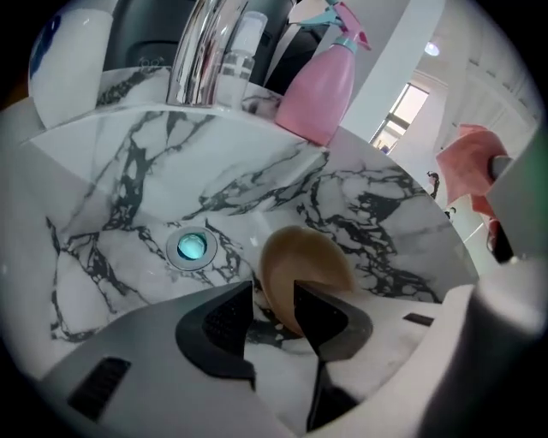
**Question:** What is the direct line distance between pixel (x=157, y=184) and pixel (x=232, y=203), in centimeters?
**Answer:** ~9.3 centimeters

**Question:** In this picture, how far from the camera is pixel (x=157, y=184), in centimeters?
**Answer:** 10.1 centimeters or so.

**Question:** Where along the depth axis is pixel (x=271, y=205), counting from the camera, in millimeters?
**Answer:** Somewhere near 217 millimeters.

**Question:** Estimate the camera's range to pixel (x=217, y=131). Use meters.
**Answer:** Depth: 0.094 meters.

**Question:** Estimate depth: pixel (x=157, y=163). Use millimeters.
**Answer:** Its depth is about 88 millimeters.

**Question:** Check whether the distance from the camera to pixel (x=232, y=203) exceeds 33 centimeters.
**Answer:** No.

